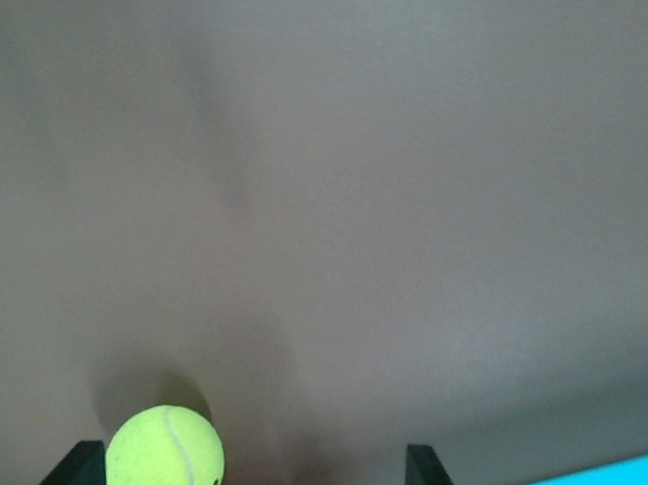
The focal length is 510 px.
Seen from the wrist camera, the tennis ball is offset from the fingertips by 2.1 inches left.
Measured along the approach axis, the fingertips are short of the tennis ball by 3.5 inches.
